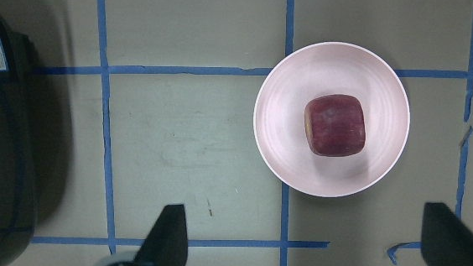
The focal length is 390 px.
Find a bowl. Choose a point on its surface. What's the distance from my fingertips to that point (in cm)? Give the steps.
Where the fingertips would meet: pixel (303, 213), depth ≈ 15.9 cm
Bowl: pixel (327, 68), depth ≈ 50.1 cm
Forward = object depth − fingertip depth = 50.1 − 15.9 = 34.2 cm
Right of the fingertips ≈ 5.5 cm
Down from the fingertips ≈ -10.2 cm
Total distance = √(forward² + right² + down²) = √(34.2² + 5.5² + (-10.2)²) = 36.1 cm
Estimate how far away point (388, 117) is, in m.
0.505
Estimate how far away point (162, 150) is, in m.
0.521
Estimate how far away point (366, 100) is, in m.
0.509
